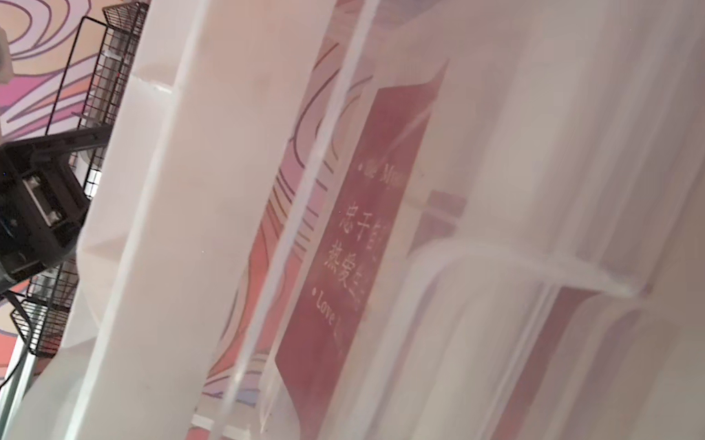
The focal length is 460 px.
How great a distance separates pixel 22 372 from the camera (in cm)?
53.2

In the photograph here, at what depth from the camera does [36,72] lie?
532 mm

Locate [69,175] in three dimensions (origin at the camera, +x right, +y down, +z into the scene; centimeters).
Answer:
(-17.1, -2.5, 24.9)

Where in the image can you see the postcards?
[357, 256]

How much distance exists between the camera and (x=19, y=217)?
22.2 cm

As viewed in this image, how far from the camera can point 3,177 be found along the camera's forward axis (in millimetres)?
213

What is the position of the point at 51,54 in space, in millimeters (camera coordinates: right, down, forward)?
(-398, -206, 538)

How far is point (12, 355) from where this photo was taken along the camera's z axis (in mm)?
537

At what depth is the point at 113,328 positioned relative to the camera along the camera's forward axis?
0.363ft

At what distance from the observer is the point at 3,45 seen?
0.802ft

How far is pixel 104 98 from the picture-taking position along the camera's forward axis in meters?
0.542
